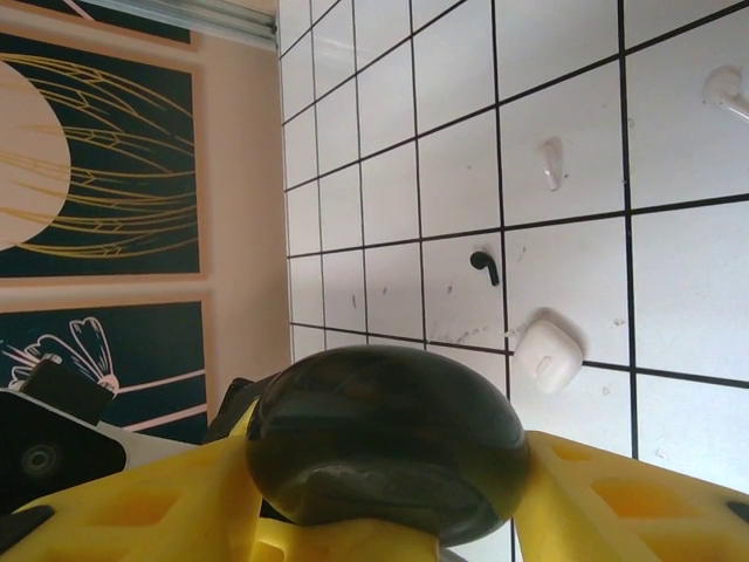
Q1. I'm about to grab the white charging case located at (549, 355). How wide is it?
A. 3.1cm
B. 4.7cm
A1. B. 4.7cm

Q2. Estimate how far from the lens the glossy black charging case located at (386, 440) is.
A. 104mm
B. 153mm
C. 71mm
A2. C. 71mm

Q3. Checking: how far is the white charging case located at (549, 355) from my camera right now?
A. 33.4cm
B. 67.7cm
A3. A. 33.4cm

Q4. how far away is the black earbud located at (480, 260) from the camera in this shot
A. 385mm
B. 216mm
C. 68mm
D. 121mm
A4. A. 385mm

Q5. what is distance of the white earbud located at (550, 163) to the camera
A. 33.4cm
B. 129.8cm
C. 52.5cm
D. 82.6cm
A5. A. 33.4cm

